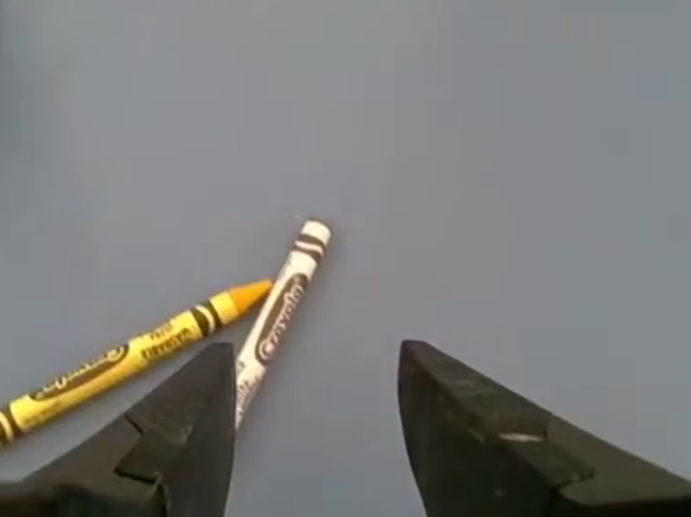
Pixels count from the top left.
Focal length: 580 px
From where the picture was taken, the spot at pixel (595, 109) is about nine inches away.
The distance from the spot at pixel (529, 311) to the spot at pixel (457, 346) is one inch.
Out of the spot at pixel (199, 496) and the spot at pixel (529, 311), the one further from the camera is the spot at pixel (529, 311).
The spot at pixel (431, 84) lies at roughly eight inches from the camera.
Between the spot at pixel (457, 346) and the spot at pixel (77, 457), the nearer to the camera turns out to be the spot at pixel (77, 457).
